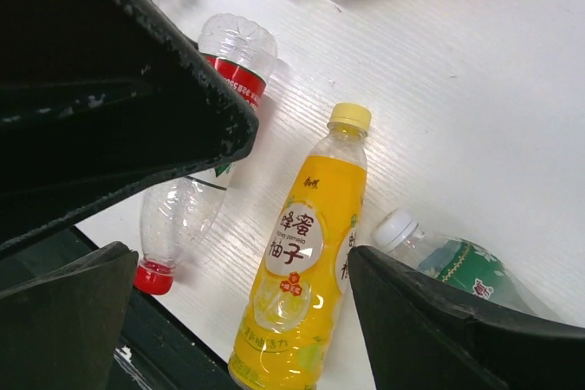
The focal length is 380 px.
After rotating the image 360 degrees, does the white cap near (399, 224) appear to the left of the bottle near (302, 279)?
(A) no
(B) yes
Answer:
A
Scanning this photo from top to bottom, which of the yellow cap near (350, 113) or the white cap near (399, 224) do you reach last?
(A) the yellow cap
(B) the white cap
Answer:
B
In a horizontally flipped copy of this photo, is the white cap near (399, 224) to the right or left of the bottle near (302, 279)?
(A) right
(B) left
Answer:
B
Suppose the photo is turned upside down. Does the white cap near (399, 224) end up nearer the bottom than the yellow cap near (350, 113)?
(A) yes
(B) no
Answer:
B
